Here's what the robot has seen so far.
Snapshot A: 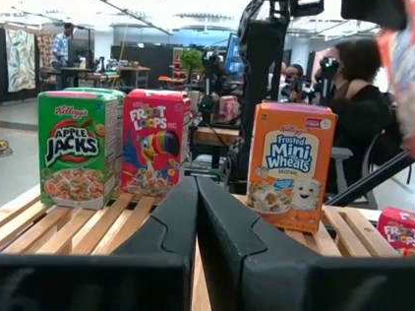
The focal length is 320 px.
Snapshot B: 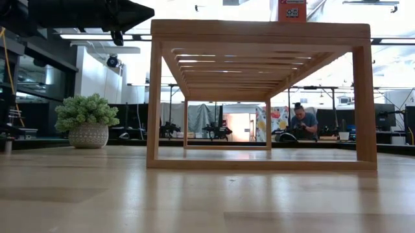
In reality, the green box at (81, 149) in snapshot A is nine centimetres wide.
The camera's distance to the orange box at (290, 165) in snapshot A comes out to thirty-one centimetres.
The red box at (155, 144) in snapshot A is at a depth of thirty-eight centimetres.
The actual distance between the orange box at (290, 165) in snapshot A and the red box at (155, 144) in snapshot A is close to fifteen centimetres.
